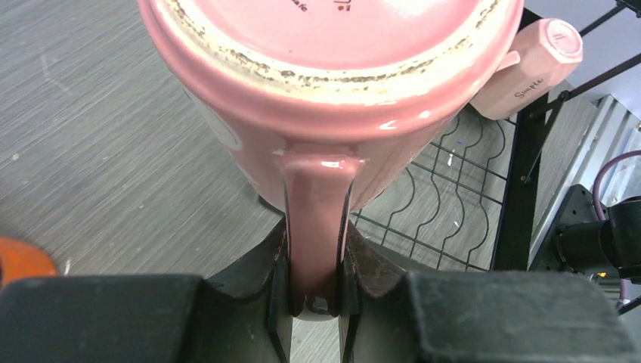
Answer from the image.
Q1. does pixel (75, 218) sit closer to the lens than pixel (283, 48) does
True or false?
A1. False

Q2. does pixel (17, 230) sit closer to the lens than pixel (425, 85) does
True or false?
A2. False

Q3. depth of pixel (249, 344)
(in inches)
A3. ~2.4in

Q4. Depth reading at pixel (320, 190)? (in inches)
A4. ~3.0in

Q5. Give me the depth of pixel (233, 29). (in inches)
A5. ~2.4in

